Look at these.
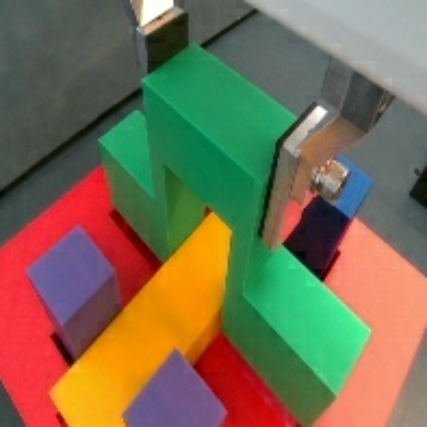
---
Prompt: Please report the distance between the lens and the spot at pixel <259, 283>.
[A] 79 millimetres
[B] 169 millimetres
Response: [B]

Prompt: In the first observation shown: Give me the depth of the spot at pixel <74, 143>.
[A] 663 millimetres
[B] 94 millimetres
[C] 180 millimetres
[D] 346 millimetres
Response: [D]

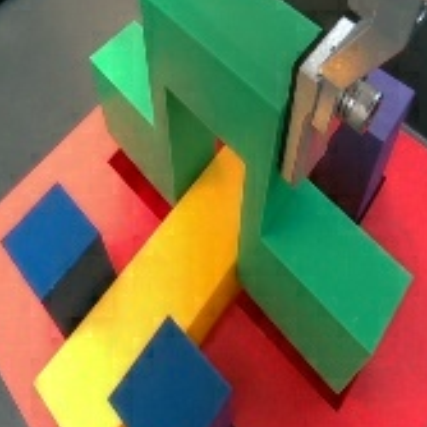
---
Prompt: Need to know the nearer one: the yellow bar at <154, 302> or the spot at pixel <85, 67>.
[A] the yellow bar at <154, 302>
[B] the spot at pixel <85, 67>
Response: [A]

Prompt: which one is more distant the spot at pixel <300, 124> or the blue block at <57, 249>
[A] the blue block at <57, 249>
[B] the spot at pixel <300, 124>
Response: [A]

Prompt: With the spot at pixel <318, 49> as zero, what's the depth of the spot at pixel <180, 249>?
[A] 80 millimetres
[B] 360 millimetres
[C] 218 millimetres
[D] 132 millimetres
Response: [A]

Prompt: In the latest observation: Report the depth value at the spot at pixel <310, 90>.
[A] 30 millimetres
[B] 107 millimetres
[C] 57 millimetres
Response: [B]

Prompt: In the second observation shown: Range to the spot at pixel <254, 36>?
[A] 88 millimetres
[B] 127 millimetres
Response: [B]

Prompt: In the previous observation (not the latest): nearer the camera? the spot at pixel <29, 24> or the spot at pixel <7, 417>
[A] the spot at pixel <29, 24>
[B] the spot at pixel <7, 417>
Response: [B]

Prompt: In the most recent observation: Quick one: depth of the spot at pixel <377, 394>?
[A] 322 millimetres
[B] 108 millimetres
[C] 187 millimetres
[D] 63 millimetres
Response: [C]

